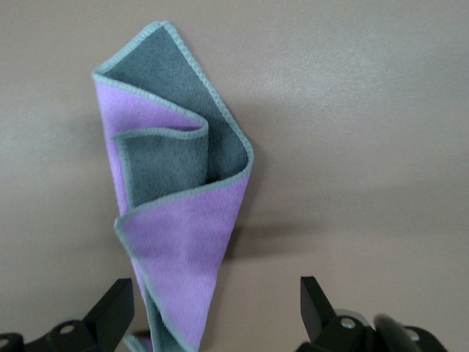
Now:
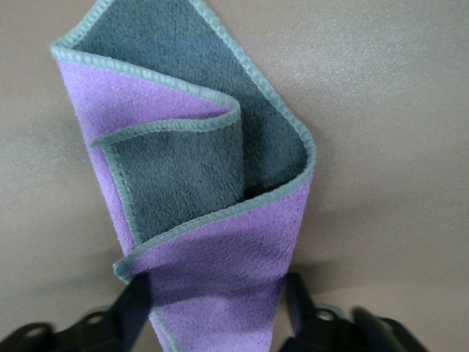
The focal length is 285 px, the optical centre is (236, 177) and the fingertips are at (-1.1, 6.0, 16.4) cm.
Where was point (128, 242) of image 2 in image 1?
[124, 206]
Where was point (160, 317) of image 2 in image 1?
[140, 261]
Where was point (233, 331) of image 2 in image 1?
[189, 274]
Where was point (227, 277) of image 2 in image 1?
[189, 236]
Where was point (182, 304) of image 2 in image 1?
[157, 253]
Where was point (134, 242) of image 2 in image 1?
[128, 206]
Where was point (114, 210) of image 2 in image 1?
[118, 183]
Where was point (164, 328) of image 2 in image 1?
[142, 269]
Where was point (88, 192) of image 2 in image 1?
[101, 169]
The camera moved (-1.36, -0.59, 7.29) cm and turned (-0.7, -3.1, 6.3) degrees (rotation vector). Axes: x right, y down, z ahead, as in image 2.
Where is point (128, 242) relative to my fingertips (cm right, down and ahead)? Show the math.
Match in image 1: (124, 206)
Lens distortion: small
Corrected for the turn = (124, 206) rotated by (0.7, 3.1, -6.3) degrees = (145, 213)
Parallax in y = 213 - 242 = -29 px
Pixels from centre = 213 - 177 = 36 px
Depth = (focal length * move down - pixels from centre * move ahead) / parallax = (285 * (-0.59) - 36 * 7.29) / (-29) = (-168.15 - 262.44) / (-29) = -430.59 / (-29) = 14.8 cm
Right of the camera = (x - centre x) * depth / focal length = (128 - 236) * 14.8 / 285 = -5.6 cm
Down from the camera = (y - centre y) * depth / focal length = (242 - 177) * 14.8 / 285 = 3.4 cm
From the fingertips = (right, down, depth) - fingertips = (-5.6, 3.4, 14.8) - (-1.1, 6.0, 16.4) = (-4.5, -2.6, -1.6) cm
Is that point where the fingertips would close? no
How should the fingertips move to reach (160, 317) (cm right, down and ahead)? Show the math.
Match in image 1: (140, 261)
Lens distortion: small
Corrected for the turn = (140, 261) rotated by (0.7, 3.1, -6.3) degrees = (167, 265)
Parallax in y = 265 - 317 = -52 px
Pixels from centre = 265 - 177 = 88 px
Depth = (focal length * move down - pixels from centre * move ahead) / parallax = (285 * (-0.59) - 88 * 7.29) / (-52) = (-168.15 - 641.52) / (-52) = -809.67 / (-52) = 15.6 cm
Right of the camera = (x - centre x) * depth / focal length = (160 - 236) * 15.6 / 285 = -4.2 cm
Down from the camera = (y - centre y) * depth / focal length = (317 - 177) * 15.6 / 285 = 7.7 cm
From the fingertips = (right, down, depth) - fingertips = (-4.2, 7.7, 15.6) - (-1.1, 6.0, 16.4) = (-3.1, 1.7, -0.8) cm
Is that point where the fingertips would close? maybe
